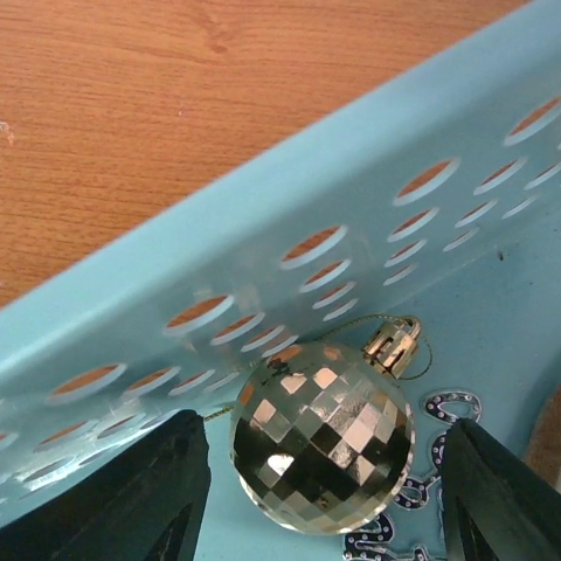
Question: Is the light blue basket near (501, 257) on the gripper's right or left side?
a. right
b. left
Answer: a

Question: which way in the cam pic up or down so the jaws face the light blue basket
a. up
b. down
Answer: a

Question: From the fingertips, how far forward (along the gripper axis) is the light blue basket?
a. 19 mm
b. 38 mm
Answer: b

